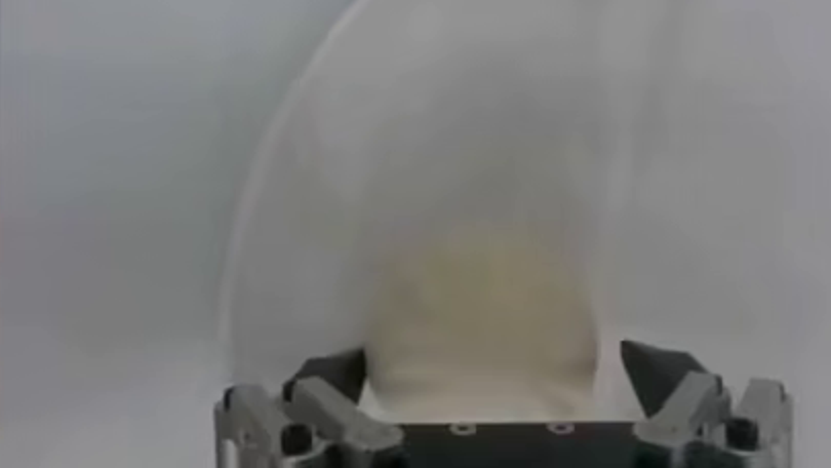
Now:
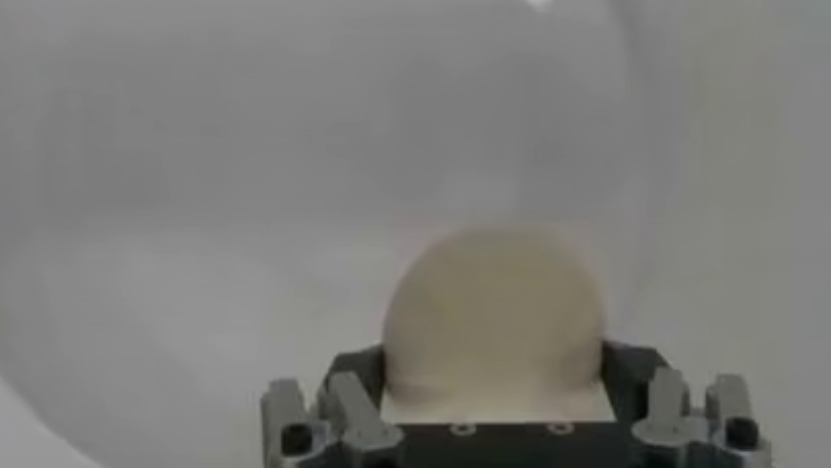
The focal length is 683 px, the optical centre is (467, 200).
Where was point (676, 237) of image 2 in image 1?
out of view
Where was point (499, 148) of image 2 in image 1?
out of view
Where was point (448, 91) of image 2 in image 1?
[822, 229]
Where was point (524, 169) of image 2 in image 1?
out of view
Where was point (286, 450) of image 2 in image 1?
on the gripper
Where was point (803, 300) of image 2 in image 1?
out of view
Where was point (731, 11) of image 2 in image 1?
out of view
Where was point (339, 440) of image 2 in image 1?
on the gripper
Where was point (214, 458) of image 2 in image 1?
out of view
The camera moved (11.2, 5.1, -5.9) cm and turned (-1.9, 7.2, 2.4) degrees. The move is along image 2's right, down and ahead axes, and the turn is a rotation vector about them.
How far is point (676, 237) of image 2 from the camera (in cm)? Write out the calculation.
Match in image 1: out of view, so can't triangulate
Depth ≈ 38.3 cm
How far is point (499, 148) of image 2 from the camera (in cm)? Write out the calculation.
Match in image 1: out of view, so can't triangulate
Depth ≈ 34.3 cm
